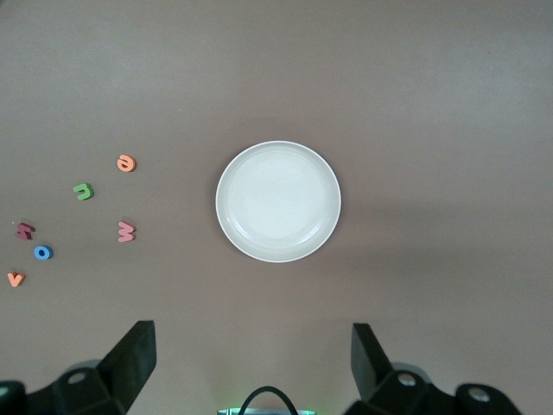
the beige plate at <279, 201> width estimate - 20.0 cm
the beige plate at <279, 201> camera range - 55.1 cm
